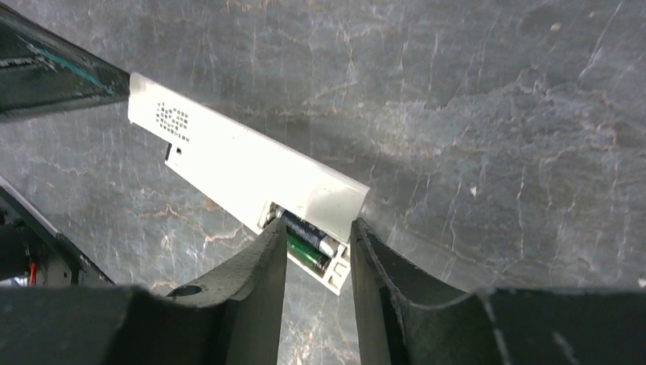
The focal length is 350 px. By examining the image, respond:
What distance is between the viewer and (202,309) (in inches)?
1.74

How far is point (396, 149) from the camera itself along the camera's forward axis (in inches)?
7.14

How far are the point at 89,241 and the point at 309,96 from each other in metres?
0.290

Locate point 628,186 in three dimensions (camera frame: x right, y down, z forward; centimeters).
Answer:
(12.1, 0.2, 13.7)

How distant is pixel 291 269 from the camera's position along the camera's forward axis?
0.225m

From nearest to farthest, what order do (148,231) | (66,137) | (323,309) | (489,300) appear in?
1. (489,300)
2. (323,309)
3. (148,231)
4. (66,137)

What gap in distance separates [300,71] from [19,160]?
0.399m

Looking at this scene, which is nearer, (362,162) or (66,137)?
(362,162)

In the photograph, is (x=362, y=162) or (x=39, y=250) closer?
(x=362, y=162)

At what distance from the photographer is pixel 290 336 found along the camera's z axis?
9.12 inches

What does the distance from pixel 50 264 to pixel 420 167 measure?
41.0 cm

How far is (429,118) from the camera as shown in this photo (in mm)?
171

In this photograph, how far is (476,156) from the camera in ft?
0.534

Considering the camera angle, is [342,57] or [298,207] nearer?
[298,207]

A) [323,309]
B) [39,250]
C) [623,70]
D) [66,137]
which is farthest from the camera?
[39,250]

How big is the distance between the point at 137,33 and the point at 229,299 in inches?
11.10

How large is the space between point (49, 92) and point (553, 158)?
233mm

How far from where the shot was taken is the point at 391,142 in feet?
0.598

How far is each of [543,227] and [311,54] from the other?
14.7cm

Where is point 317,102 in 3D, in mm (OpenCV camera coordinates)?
(-3, -46, 201)

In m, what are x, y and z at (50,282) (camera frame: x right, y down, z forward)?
(-0.299, 0.110, 0.377)

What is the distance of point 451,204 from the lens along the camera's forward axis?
17.1 centimetres

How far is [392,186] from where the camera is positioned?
185 mm
